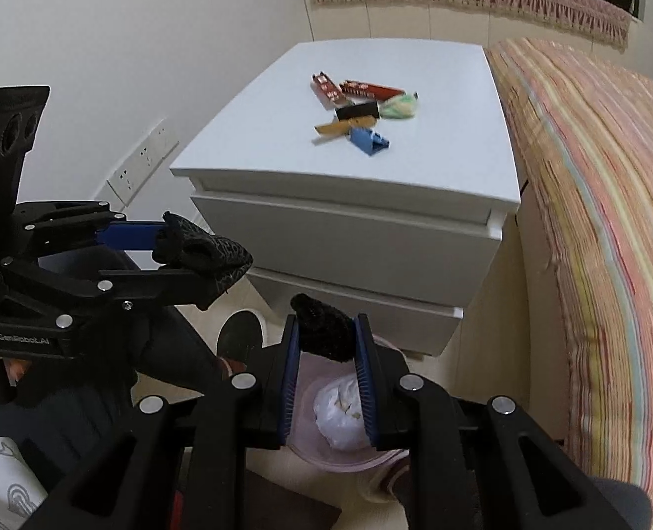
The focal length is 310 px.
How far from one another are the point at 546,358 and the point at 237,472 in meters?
0.502

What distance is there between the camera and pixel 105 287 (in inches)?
4.00

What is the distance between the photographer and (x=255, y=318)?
683 mm

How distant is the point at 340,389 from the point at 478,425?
1.807ft

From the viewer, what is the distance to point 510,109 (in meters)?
0.532

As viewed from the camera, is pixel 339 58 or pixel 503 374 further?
pixel 503 374

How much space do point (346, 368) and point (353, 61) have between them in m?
0.535

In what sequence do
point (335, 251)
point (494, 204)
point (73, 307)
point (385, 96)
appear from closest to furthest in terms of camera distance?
1. point (73, 307)
2. point (494, 204)
3. point (385, 96)
4. point (335, 251)

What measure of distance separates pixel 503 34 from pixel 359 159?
1.718m

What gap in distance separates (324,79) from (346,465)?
490mm

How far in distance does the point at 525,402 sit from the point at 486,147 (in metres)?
0.527

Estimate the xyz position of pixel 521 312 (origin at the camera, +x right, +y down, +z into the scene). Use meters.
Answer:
(0.439, 0.112, 0.581)

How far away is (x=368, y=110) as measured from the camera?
0.268m

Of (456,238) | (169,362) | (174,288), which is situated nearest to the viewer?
(174,288)

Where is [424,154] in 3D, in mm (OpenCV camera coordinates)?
(82, -91, 233)

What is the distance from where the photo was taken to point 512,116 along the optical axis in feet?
1.709

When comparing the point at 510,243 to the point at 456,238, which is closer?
the point at 456,238

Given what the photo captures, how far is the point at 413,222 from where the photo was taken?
256 mm

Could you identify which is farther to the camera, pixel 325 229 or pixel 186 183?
pixel 186 183

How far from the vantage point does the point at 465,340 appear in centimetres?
58.7

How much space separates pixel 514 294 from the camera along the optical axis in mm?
609

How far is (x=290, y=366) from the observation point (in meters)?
0.090

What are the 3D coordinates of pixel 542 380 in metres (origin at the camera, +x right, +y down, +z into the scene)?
(0.352, 0.194, 0.382)
